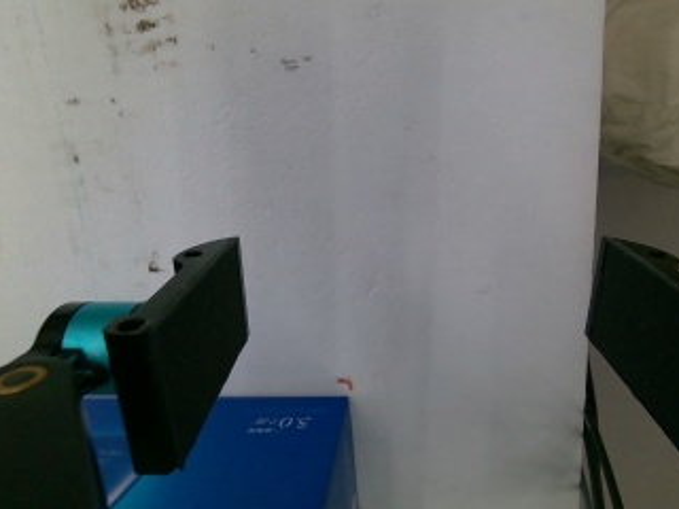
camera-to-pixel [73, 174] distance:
11 inches.
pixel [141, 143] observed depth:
11 inches.
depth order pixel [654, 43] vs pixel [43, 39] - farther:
Pixel [654, 43].
